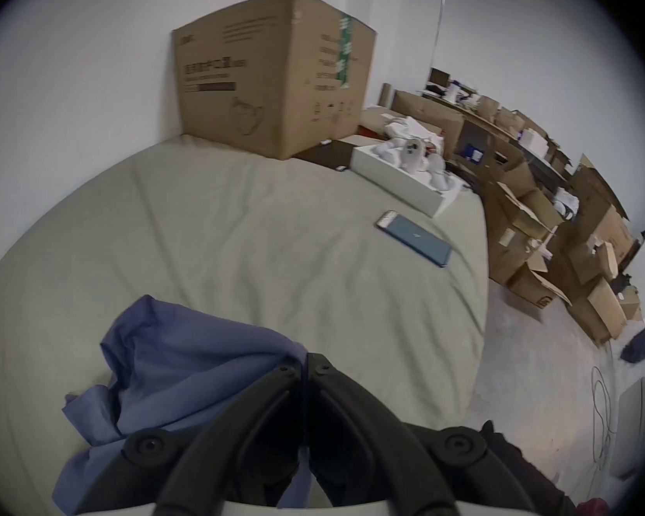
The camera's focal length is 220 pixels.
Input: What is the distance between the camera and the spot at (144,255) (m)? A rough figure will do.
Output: 0.29
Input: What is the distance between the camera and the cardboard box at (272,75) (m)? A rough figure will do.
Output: 0.43
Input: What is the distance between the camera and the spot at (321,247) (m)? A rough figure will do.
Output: 0.37
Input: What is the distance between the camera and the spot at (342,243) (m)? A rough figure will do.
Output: 0.38
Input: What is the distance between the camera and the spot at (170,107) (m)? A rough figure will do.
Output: 0.64
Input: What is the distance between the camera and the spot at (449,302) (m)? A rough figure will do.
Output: 0.33
